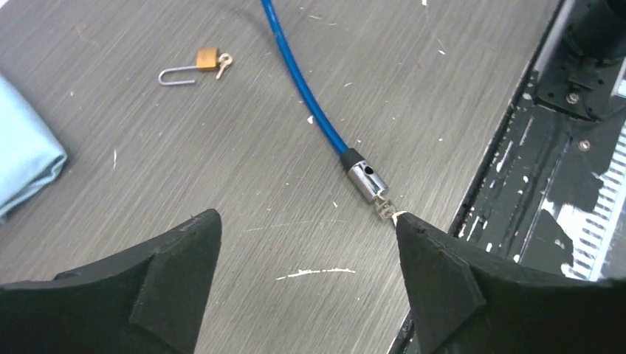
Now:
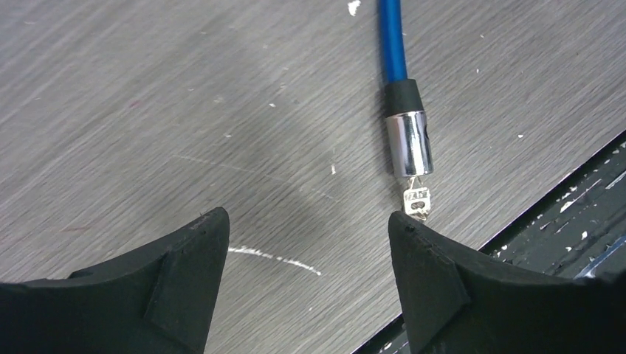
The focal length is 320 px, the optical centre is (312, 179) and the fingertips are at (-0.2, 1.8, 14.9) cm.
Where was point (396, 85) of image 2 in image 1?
[344, 155]
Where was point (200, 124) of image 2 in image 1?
[252, 209]
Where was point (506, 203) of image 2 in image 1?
[455, 181]
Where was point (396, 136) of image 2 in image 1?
[357, 179]
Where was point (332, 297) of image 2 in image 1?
[369, 285]
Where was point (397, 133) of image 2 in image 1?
[357, 177]
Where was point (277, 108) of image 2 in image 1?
[290, 184]
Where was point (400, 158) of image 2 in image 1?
[366, 188]
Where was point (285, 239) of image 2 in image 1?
[323, 256]
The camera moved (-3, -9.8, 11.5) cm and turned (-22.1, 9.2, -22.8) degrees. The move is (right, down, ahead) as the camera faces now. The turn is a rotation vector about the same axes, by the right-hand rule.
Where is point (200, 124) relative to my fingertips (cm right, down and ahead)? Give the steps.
Match in image 1: (252, 209)
Lens distortion: small
Without the rotation = (252, 209) rotated by (22.1, -9.2, 22.8) degrees = (211, 44)
Parallax in y = 44 - 124 = -80 px
Pixels from centre = 44 - 179 = -135 px
Depth = (focal length × move down - pixels from centre × move ahead) / parallax = (320 × (-9.8) - (-135) × 11.5) / (-80) = (-3136 - (-1552.5)) / (-80) = -1583.5 / (-80) = 19.8 cm
Right of the camera = (x - centre x) × depth / focal length = (200 - 312) × 19.8 / 320 = -6.9 cm
Down from the camera = (y - centre y) × depth / focal length = (124 - 179) × 19.8 / 320 = -3.4 cm
Offset = (right, down, depth) - fingertips = (-6.9, -3.4, 19.8) - (-0.2, 1.8, 14.9) = (-6.7, -5.2, 4.9) cm
Is that point where the fingertips would close? no
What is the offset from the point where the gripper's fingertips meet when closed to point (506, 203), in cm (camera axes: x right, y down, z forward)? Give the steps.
Match in image 1: (455, 181)
Lens distortion: small
Without the rotation = (455, 181) rotated by (22.1, -9.2, 22.8) degrees = (415, 105)
Parallax in y = 105 - 203 = -98 px
Pixels from centre = 105 - 179 = -74 px
Depth = (focal length × move down - pixels from centre × move ahead) / parallax = (320 × (-9.8) - (-74) × 11.5) / (-98) = (-3136 - (-851)) / (-98) = -2285 / (-98) = 23.3 cm
Right of the camera = (x - centre x) × depth / focal length = (506 - 312) × 23.3 / 320 = 14.1 cm
Down from the camera = (y - centre y) × depth / focal length = (203 - 179) × 23.3 / 320 = 1.7 cm
Offset = (right, down, depth) - fingertips = (14.1, 1.7, 23.3) - (-0.2, 1.8, 14.9) = (14.3, -0.1, 8.4) cm
Is that point where the fingertips would close? no
